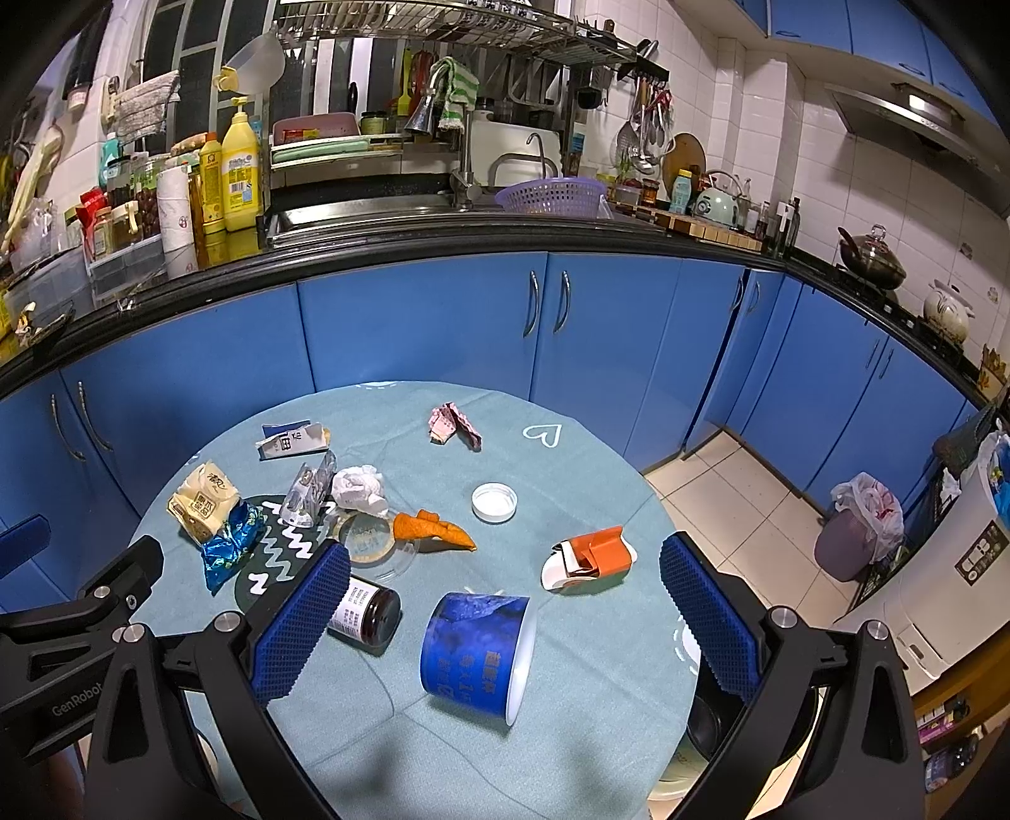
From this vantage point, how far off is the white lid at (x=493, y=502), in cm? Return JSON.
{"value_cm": 35.0}
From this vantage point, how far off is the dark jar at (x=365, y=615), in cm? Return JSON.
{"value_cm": 21.6}
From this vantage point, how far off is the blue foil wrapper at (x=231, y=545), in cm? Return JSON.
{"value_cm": 26.0}
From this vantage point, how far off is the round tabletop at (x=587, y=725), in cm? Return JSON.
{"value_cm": 20.0}
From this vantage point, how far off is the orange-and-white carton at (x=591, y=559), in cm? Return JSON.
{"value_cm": 28.1}
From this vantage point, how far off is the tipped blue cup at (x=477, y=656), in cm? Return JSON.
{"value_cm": 17.6}
